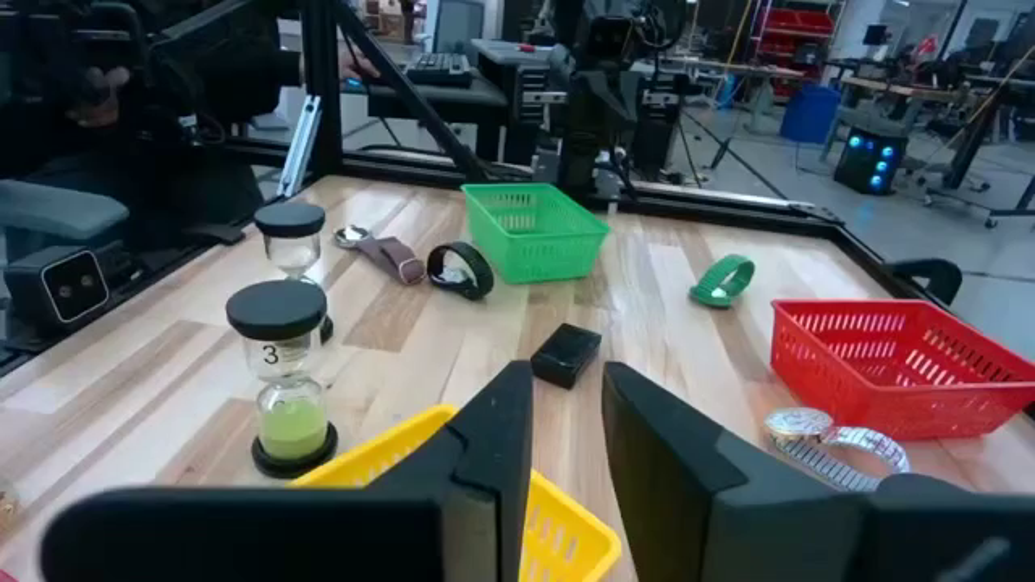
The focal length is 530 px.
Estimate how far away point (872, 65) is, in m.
4.027
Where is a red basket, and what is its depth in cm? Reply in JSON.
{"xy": [882, 362], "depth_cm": 44.6}
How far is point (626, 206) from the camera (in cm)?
74.5
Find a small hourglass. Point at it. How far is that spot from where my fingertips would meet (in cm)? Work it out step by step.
Where the fingertips would meet: pixel (568, 381), depth ~ 10.9 cm
Small hourglass: pixel (278, 307), depth ~ 25.2 cm
Forward = object depth - fingertip depth = 25.2 - 10.9 = 14.3 cm
Right of the fingertips ~ -12.5 cm
Down from the fingertips ~ -1.1 cm
Straight-line distance = sqrt(forward**2 + right**2 + down**2) = sqrt(14.3**2 + (-12.5)**2 + (-1.1)**2) = 19.0 cm
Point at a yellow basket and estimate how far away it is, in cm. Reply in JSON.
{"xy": [570, 547], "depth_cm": 21.9}
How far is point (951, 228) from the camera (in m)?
3.736
